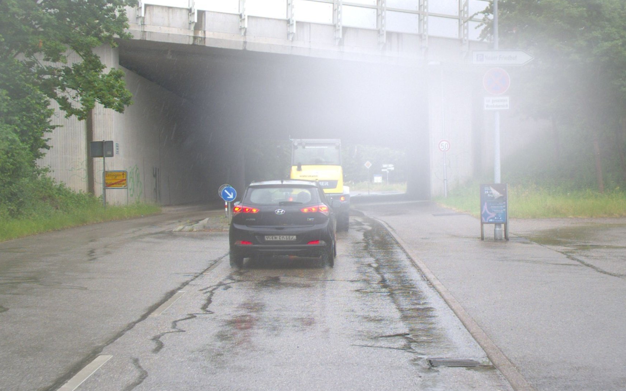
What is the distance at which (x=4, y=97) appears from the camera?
34.5 m

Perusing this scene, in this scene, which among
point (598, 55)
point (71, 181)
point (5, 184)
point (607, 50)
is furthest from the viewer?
point (71, 181)

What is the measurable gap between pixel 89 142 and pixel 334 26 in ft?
42.9

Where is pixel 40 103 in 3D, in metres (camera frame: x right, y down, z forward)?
(-8.16, -2.74, 37.07)

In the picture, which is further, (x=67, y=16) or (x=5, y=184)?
(x=67, y=16)

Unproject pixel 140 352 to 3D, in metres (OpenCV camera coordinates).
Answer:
(-1.48, 1.33, 10.58)

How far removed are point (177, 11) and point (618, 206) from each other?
76.1 feet

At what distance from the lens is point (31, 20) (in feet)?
146

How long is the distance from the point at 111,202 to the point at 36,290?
34.9m

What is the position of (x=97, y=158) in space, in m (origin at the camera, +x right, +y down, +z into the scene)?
(-9.24, -1.57, 53.11)

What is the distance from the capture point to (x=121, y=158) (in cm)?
5372

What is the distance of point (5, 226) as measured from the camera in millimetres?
29621

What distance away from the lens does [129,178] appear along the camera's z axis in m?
50.0

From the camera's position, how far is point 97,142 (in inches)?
2094

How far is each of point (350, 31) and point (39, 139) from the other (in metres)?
24.4

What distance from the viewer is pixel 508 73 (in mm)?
27470

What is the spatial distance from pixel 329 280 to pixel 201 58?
1590 inches

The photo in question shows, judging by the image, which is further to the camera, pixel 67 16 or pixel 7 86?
pixel 67 16

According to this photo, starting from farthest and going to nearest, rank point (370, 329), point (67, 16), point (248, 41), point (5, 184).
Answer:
point (248, 41) > point (67, 16) > point (5, 184) > point (370, 329)

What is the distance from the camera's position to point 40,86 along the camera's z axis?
37638 mm

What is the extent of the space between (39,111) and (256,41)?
1934 cm

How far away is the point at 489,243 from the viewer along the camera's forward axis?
27.5 m

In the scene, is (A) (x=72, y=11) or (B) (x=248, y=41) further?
(B) (x=248, y=41)
